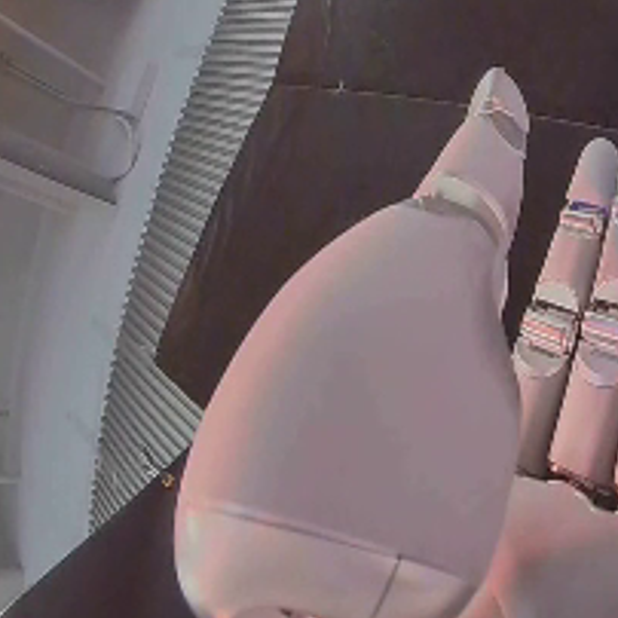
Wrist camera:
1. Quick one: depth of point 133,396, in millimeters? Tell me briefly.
Seen from the camera, point 133,396 lies at a depth of 1547 mm.
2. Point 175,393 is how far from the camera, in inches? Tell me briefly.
Point 175,393 has a depth from the camera of 53.3 in.
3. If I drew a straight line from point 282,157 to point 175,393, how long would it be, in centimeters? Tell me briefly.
Between point 282,157 and point 175,393, the distance is 68.8 cm.
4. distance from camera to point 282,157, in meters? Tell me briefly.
From the viewpoint of this photo, point 282,157 is 1.119 m away.
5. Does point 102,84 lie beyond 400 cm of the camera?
No
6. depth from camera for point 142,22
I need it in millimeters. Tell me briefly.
From where the picture was taken, point 142,22 is about 1689 mm away.
